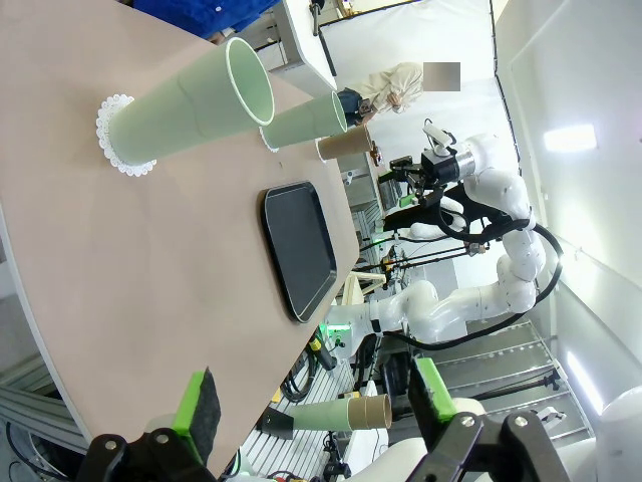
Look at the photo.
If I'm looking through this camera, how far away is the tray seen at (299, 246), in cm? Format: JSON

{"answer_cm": 82.6}

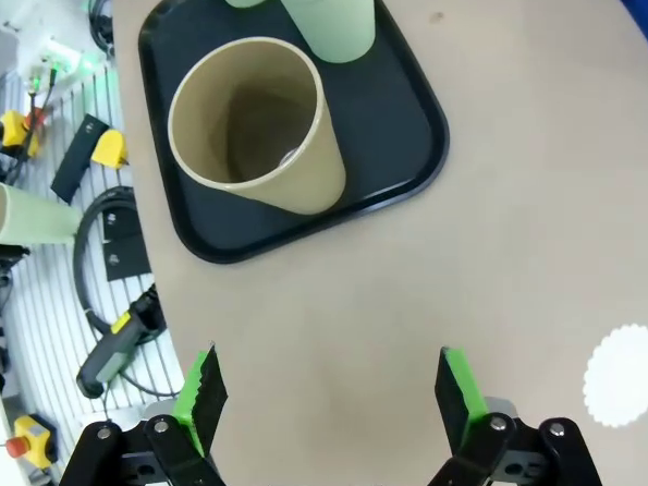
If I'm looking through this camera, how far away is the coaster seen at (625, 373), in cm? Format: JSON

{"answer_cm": 27.4}

